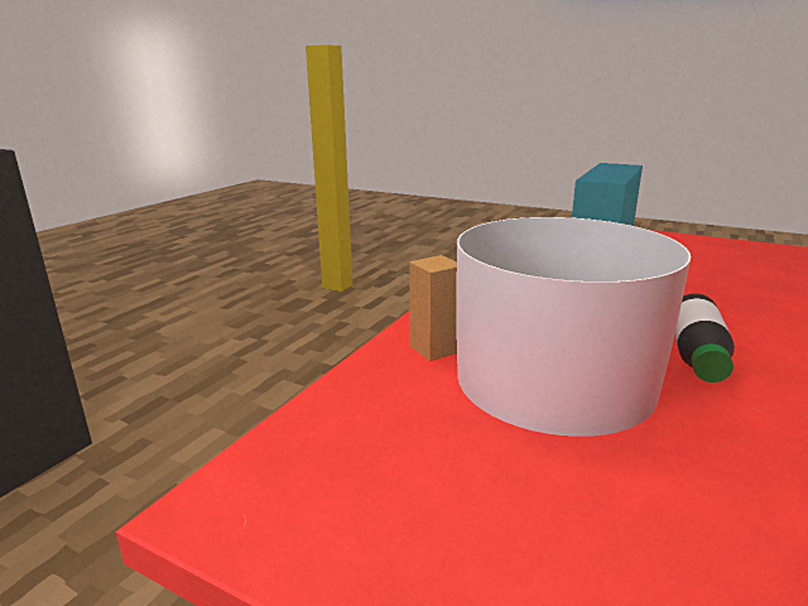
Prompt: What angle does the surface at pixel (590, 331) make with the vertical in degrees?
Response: roughly 1°

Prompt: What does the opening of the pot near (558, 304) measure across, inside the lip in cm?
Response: roughly 17 centimetres

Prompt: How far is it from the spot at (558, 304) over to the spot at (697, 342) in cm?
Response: roughly 19 centimetres

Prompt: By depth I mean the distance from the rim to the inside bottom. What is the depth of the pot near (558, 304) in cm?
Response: roughly 12 centimetres

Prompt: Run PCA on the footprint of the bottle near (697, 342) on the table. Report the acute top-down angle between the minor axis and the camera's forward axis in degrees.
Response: roughly 72°

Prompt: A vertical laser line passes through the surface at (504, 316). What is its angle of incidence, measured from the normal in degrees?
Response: roughly 89°

